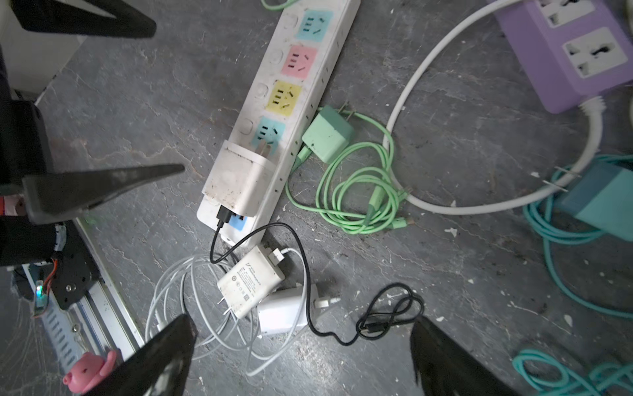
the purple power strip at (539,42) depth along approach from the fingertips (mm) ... 178
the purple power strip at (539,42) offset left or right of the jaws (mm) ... 219 right
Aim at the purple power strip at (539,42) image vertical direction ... up
